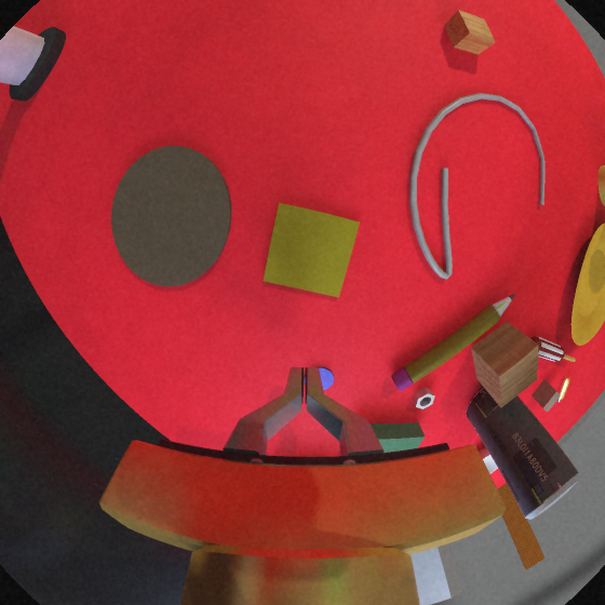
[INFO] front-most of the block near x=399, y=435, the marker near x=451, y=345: The marker
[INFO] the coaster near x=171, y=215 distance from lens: 13.2 cm
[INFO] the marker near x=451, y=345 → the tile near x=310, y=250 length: 11.9 cm
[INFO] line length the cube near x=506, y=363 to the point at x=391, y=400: 9.8 cm
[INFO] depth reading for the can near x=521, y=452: 11.1 cm
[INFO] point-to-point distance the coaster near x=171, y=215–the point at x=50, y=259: 15.3 cm
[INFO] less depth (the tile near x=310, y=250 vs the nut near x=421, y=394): The tile
